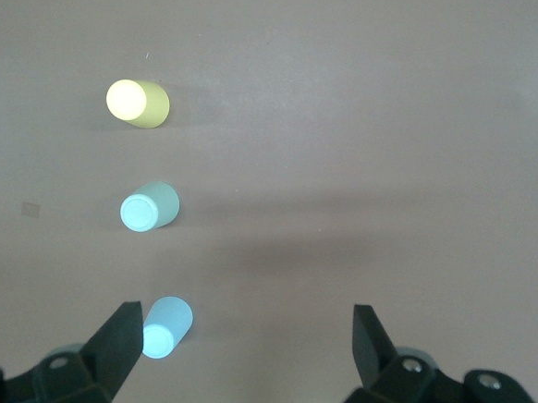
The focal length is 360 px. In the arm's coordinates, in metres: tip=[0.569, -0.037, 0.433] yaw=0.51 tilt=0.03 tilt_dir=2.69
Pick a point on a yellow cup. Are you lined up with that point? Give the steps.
Yellow cup: pixel (140, 103)
Where the gripper would land: (270, 194)
Offset right in the image ≈ -0.181 m
Offset up in the image ≈ 0.141 m
Image right, in the arm's axes = (cos(yaw), sin(yaw)) = (cos(0.51), sin(0.51)) = (0.873, 0.488)
Image up, in the arm's axes = (-sin(yaw), cos(yaw)) = (-0.488, 0.873)
Move = offset right · image right + offset up · image up = -0.181 · (0.873, 0.488) + 0.141 · (-0.488, 0.873) = (-0.227, 0.035) m
Goal = tip + move = (0.569, -0.037) + (-0.227, 0.035) = (0.342, -0.002) m
Length of the move = √((-0.227)² + 0.035²) = 0.230 m
Lined up (within 0.02 m)? 0.230 ≥ 0.02, so no
